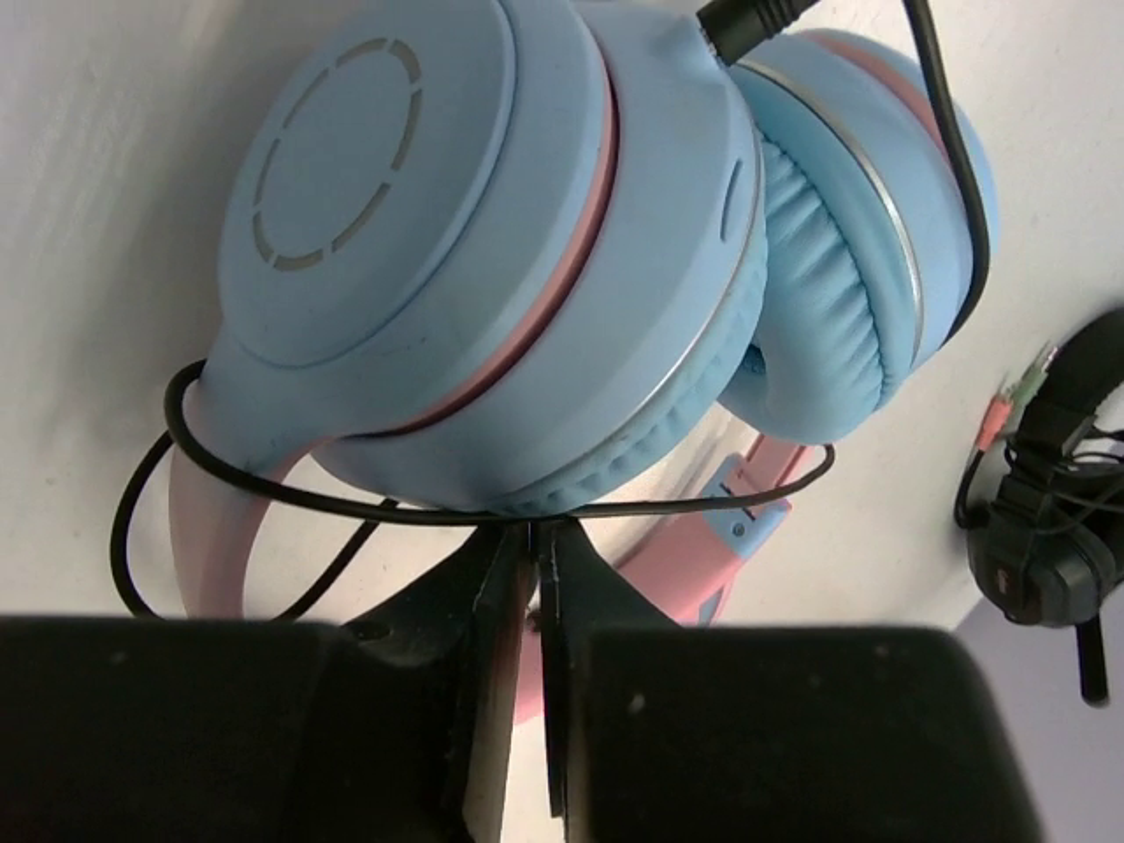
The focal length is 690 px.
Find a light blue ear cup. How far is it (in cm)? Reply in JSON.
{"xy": [864, 211], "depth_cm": 10.4}
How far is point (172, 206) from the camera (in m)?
0.119
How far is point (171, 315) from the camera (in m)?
0.128
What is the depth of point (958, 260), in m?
0.115
